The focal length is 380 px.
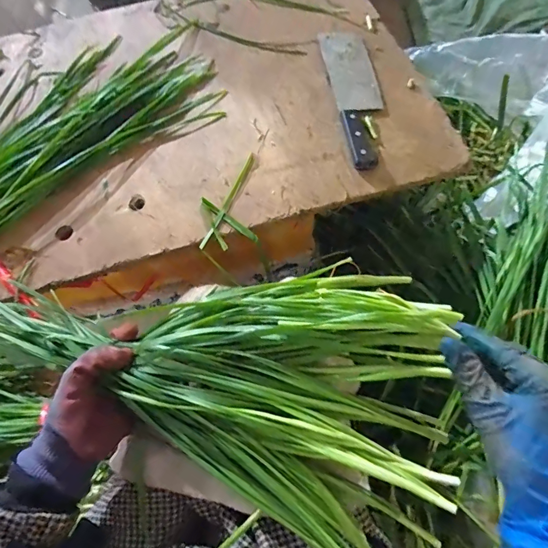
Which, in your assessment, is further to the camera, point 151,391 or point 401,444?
point 401,444

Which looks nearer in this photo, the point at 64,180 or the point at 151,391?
the point at 151,391

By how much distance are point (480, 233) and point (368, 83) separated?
270 millimetres

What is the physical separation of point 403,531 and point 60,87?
0.83 metres

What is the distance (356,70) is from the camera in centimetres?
57.2

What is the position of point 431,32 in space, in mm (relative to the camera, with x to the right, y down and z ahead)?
(486, -746, 1172)

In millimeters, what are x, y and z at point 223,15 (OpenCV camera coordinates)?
(-87, -443, 651)

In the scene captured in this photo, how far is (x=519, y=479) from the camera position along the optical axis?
0.24 metres

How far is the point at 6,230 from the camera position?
0.48m

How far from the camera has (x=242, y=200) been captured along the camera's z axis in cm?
49.5

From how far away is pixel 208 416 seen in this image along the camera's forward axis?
0.34m

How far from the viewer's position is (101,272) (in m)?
0.47

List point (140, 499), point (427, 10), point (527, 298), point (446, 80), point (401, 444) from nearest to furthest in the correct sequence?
point (140, 499) → point (527, 298) → point (401, 444) → point (446, 80) → point (427, 10)

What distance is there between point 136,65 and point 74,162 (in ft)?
0.64

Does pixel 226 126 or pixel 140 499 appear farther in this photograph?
pixel 226 126

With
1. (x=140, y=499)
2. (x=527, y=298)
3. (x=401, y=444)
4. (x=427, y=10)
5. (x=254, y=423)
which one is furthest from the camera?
(x=427, y=10)

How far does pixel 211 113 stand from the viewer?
1.826ft

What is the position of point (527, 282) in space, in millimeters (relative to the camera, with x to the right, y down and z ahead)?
(305, 10, 457)

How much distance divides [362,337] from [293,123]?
347mm

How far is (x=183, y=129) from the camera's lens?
550 mm

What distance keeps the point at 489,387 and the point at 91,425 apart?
1.086 ft

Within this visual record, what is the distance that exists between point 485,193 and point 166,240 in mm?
524

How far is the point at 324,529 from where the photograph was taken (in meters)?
0.31
